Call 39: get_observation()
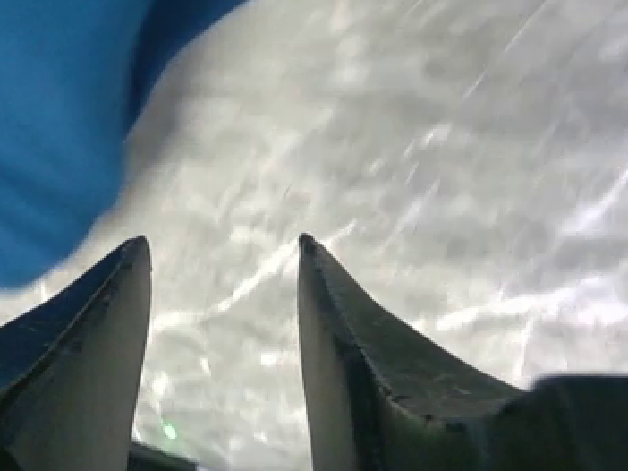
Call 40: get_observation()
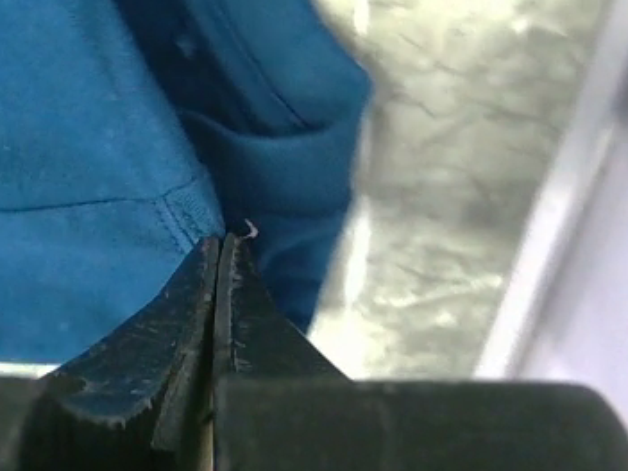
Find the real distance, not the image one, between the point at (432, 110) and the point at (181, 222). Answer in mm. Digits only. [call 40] 63
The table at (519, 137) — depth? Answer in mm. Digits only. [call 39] 172
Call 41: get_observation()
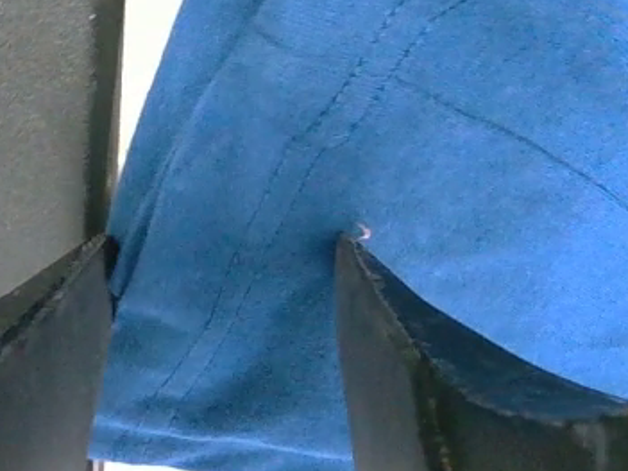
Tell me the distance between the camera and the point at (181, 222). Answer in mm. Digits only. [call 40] 159
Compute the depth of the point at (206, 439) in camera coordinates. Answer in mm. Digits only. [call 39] 330
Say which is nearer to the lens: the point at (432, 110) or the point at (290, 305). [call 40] point at (432, 110)
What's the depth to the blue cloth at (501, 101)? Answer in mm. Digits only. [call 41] 121
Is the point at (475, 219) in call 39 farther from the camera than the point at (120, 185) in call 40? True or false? true
